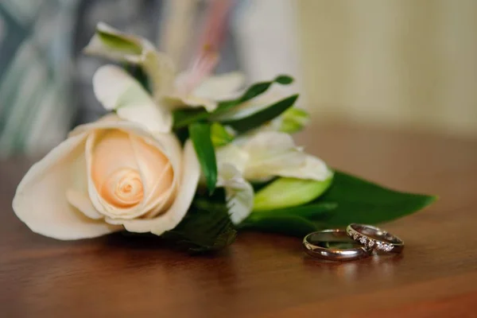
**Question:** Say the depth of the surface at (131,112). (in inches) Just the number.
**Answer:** 11.7

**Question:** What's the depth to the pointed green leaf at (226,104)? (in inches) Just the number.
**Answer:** 12.3

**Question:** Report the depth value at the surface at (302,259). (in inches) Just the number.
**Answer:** 11.0

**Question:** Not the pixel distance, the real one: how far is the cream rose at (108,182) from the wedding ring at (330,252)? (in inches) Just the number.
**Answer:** 2.8

